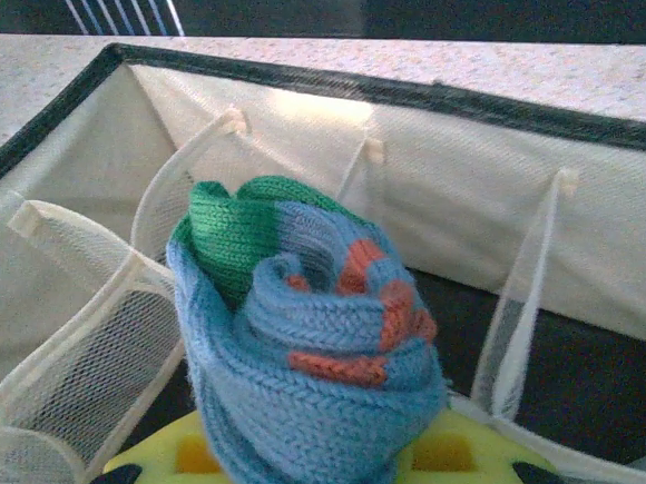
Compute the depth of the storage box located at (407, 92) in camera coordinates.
14.8cm
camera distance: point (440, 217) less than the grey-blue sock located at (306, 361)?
no
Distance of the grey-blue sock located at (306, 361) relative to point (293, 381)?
0.4cm
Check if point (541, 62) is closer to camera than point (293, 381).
no
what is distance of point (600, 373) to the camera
18.1cm
